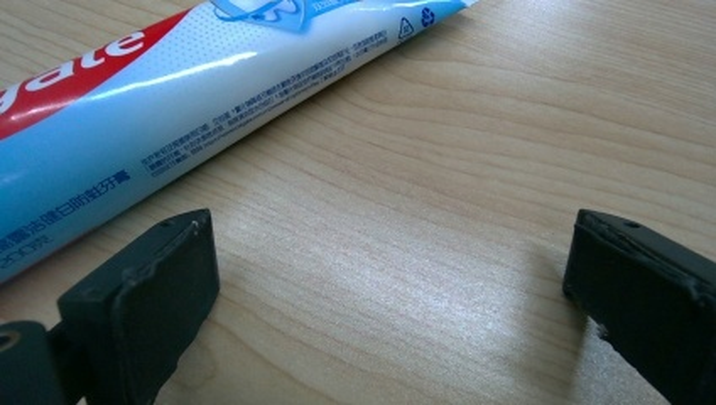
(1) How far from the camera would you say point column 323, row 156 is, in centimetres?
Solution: about 11.9cm
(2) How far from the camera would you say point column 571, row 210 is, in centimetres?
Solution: about 10.9cm
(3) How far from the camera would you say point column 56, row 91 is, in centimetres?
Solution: about 8.6cm
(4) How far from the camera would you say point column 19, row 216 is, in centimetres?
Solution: about 8.2cm
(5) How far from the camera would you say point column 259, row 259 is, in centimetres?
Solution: about 10.4cm
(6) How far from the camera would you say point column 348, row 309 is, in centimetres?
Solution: about 9.7cm
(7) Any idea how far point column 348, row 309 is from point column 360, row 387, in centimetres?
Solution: about 1.9cm
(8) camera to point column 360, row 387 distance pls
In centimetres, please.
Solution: about 8.9cm
